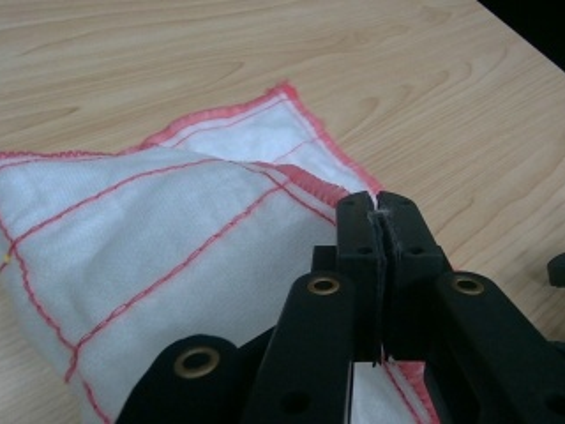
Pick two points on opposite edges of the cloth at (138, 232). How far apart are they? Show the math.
True span ≈ 16.6 cm
Edge pixels: (15, 306), (320, 125)
Span in the image = √((320 - 15)² + (306 - 125)²) = 355 px
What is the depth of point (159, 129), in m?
0.20
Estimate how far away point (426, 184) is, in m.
0.23
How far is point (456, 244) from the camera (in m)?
0.21
